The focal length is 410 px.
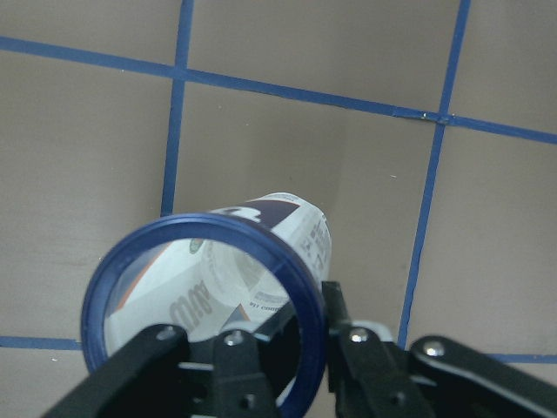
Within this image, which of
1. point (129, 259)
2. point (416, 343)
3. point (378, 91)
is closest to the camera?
point (416, 343)

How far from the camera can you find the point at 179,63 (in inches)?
12.97

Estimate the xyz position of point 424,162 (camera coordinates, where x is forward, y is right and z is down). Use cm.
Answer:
(38.4, 13.1, -4.3)

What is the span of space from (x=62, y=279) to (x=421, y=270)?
0.33 m

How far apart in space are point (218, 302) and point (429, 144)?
0.28 meters

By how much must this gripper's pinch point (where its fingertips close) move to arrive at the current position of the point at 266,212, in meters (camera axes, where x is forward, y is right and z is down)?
(0.026, -0.020, -0.036)

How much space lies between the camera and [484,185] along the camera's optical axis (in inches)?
15.77

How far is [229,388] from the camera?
84mm

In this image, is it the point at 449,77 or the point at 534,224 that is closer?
the point at 449,77

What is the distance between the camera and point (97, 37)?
315 mm

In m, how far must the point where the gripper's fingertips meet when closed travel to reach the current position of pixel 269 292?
0.05

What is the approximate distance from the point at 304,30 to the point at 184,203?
0.18 m

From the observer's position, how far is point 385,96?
36.8cm

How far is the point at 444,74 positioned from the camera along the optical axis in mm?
376

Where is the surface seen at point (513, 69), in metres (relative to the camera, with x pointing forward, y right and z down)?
(0.389, 0.218, -0.133)

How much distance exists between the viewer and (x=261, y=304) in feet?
0.66

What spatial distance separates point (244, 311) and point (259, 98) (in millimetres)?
207

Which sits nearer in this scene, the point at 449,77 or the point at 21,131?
the point at 21,131

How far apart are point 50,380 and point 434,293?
36.0cm

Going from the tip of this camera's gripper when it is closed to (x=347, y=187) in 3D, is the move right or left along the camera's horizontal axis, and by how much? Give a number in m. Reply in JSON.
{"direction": "right", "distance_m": 0.045}

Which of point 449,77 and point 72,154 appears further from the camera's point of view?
point 449,77

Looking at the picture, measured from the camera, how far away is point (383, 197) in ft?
1.25

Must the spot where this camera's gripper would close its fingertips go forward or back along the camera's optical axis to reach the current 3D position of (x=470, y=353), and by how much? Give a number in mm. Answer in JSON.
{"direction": "back", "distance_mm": 56}

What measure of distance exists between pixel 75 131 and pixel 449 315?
385 mm

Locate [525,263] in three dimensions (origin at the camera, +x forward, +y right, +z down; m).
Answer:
(0.423, 0.250, 0.058)

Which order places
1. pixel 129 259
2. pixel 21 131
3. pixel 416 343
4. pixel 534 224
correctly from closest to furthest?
pixel 416 343 < pixel 129 259 < pixel 21 131 < pixel 534 224

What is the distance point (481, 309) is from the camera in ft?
1.38
